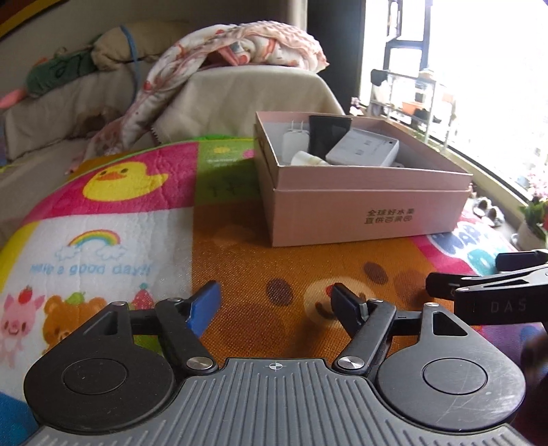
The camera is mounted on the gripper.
From the look of it, the pink cardboard box seen at (370, 213) is 0.191 meters from the camera.
The z-distance from the camera to the floral blanket seen at (212, 58) is 0.407 meters.
The straight-line distance between the adapter seen at (296, 137) and the floral blanket seen at (212, 58) is 0.269 meters.
Relative to the camera, the adapter seen at (296, 137) sits at a depth of 0.317 meters.
The nearer to the camera, of pixel (376, 179) and the power strip seen at (362, 149), is pixel (376, 179).
The camera sees pixel (485, 301) at a depth of 0.093 meters.
Of pixel (55, 184) and pixel (397, 195), the more remote from the camera is pixel (55, 184).
